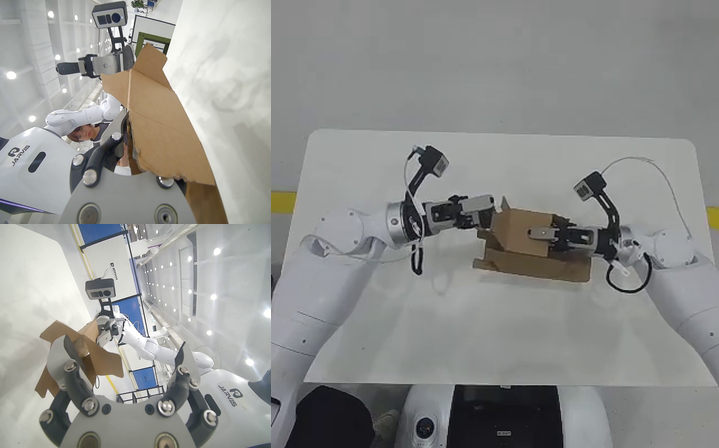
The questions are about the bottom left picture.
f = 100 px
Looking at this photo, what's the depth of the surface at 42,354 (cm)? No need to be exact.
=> Looks like 26 centimeters.
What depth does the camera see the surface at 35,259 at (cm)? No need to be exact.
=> The surface at 35,259 sits about 29 centimeters away.
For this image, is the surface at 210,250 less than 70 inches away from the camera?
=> No
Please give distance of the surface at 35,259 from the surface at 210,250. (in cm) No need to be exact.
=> Roughly 490 centimeters.
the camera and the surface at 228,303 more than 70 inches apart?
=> Yes
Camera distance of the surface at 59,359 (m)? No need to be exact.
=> It's 0.08 meters away.
